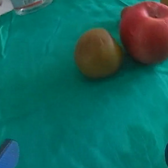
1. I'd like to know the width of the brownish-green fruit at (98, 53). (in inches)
Close to 1.7in.
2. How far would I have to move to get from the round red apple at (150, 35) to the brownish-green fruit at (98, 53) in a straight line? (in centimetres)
Close to 5.1cm.
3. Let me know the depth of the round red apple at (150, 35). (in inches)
The camera is 6.0in from the round red apple at (150, 35).
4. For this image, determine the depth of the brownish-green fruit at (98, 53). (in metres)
0.158m.
